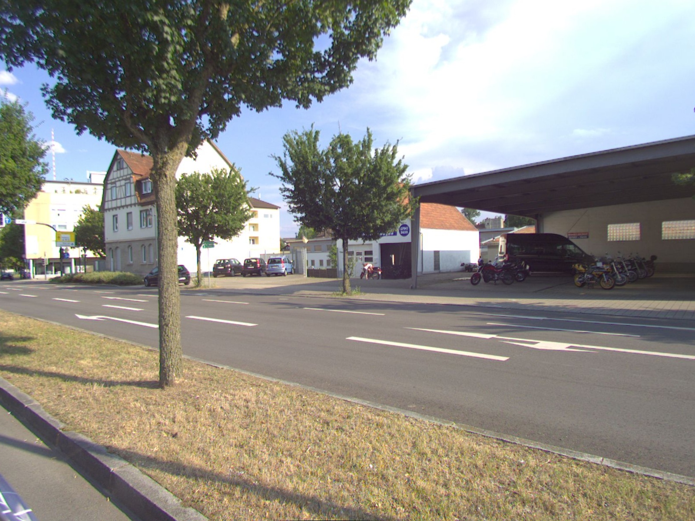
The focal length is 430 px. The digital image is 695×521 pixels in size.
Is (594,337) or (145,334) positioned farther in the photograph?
(145,334)

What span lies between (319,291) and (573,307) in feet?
39.1

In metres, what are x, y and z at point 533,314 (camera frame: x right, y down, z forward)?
(5.05, 1.44, 12.01)

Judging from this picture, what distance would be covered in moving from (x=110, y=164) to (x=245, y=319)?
3572cm

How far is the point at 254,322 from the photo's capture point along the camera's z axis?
11292 mm

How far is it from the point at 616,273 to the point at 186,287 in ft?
81.9

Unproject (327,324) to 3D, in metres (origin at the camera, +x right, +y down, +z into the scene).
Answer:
(-0.49, 1.52, 10.58)

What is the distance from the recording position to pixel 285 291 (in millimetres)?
22445

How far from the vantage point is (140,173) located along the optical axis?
38.3 meters

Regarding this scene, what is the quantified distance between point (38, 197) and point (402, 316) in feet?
36.6

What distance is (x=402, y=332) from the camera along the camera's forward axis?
9.21 meters

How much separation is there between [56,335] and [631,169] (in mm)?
21363

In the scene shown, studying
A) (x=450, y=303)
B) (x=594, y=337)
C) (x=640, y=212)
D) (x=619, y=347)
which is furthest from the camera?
(x=640, y=212)

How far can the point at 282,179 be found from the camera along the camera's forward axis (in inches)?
774

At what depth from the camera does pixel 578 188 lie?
23.7 metres

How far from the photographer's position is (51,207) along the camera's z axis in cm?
6504

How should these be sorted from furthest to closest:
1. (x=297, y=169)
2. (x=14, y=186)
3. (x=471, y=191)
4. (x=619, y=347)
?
1. (x=471, y=191)
2. (x=297, y=169)
3. (x=14, y=186)
4. (x=619, y=347)

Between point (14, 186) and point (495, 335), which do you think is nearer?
point (495, 335)

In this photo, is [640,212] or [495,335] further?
[640,212]

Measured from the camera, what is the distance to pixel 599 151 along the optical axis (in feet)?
52.1

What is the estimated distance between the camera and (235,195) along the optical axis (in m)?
25.5

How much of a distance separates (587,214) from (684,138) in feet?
68.9

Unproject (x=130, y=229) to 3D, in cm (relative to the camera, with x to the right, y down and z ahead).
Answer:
(-1988, -277, 3890)
